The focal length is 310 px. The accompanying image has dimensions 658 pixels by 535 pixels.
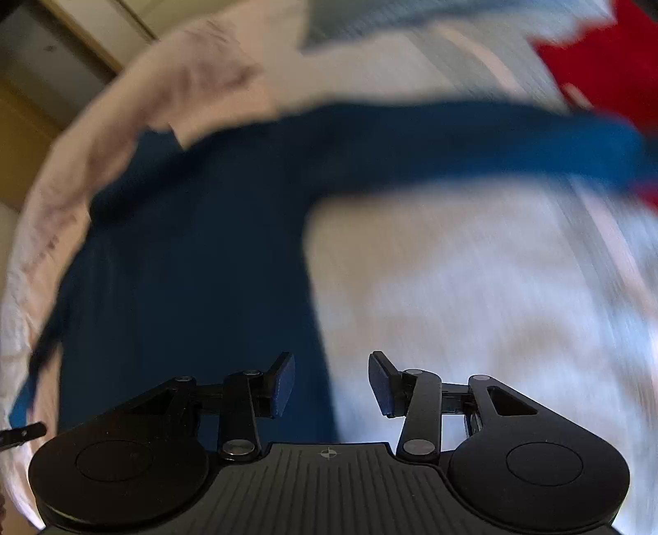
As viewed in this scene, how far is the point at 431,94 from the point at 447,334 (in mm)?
216

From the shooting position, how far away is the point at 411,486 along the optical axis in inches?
1.82

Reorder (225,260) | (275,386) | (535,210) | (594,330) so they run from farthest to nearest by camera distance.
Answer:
1. (225,260)
2. (535,210)
3. (594,330)
4. (275,386)

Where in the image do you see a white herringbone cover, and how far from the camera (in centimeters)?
(473,309), 16.3 centimeters

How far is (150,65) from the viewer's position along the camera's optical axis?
1.275ft

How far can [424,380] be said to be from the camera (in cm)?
8.9

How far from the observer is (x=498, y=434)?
0.057 m

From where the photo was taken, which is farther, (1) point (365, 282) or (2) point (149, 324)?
(2) point (149, 324)

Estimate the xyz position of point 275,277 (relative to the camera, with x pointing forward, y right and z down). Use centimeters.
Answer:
(21.9, -3.9, -0.7)

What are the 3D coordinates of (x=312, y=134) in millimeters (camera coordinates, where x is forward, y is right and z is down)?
(261, -16, -140)

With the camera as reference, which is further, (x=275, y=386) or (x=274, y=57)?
(x=274, y=57)

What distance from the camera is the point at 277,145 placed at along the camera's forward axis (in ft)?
0.903

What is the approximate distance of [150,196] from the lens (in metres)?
0.334

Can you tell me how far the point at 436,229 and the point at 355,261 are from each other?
0.186ft

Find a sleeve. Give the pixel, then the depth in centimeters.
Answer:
[473,136], 19.3 centimeters

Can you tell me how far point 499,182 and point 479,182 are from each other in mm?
14

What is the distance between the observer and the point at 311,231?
0.729 feet

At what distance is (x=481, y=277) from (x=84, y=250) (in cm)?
52.8

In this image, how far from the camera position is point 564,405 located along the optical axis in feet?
0.416
